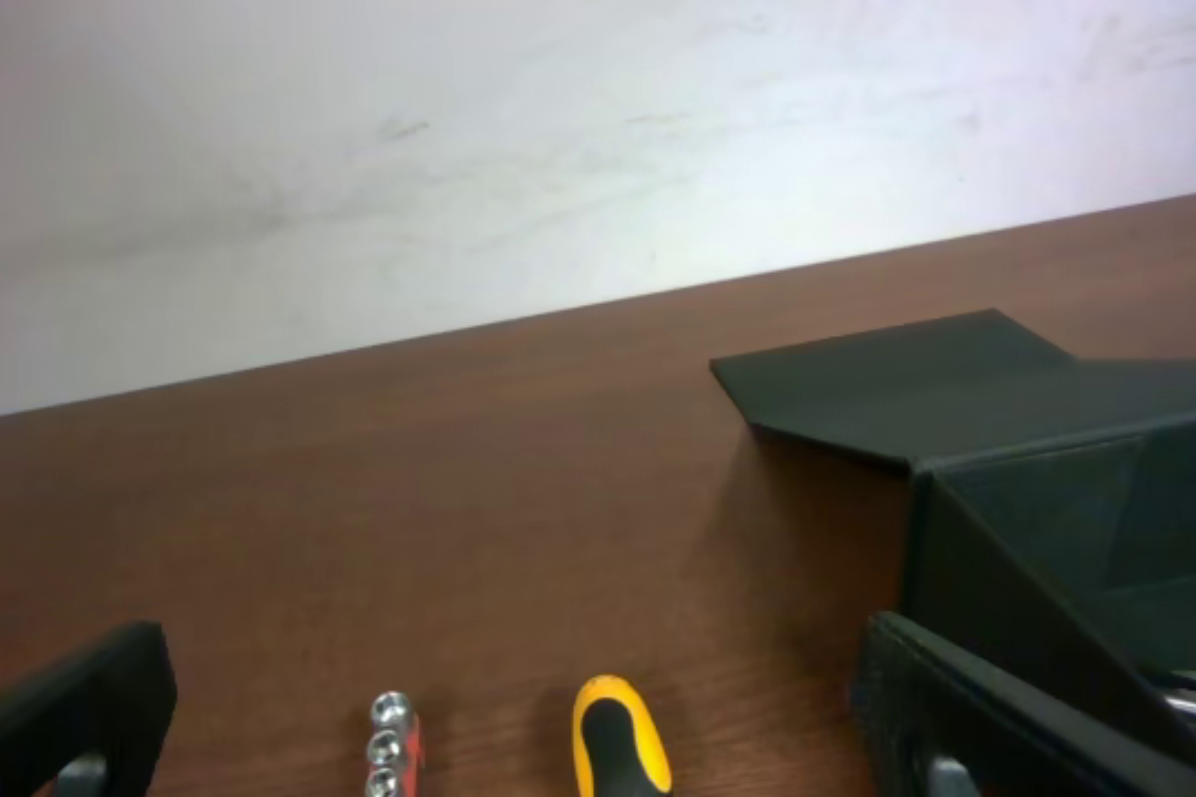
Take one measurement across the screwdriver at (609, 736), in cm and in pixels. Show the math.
True size ~ 2.8 cm
Opposite edges: (574, 736), (658, 736)
Size in pixels = 658 - 574 = 84 px
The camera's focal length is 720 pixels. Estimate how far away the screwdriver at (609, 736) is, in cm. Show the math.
Distance = focal length * true size / size in pixels = 720 * 2.8 / 84 = 24.0 cm
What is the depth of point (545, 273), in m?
0.616
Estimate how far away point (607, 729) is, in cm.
23.9
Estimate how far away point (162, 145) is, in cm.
54.2
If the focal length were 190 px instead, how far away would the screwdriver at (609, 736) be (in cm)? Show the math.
Distance = focal length * true size / size in pixels = 190 * 2.8 / 84 = 6.3 cm
